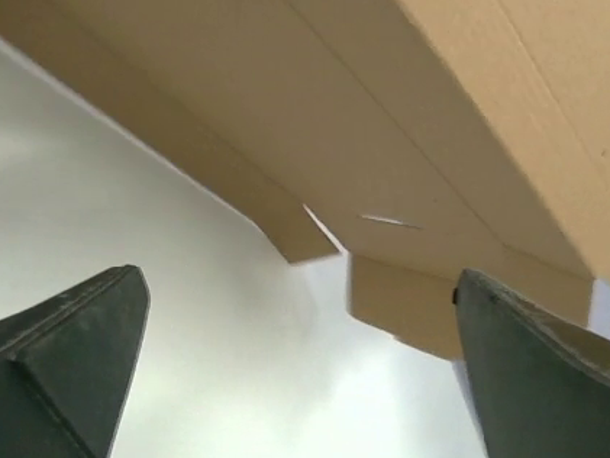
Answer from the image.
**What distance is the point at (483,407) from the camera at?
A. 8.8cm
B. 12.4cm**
B.

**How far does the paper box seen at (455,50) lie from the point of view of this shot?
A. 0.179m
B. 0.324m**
A.

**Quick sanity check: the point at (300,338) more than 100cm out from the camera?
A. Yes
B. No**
B.

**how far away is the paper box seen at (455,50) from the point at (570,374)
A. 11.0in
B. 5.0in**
B.

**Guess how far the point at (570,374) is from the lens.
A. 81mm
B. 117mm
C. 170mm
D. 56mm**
A.

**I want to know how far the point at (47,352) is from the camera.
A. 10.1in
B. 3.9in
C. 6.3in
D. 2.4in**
B.

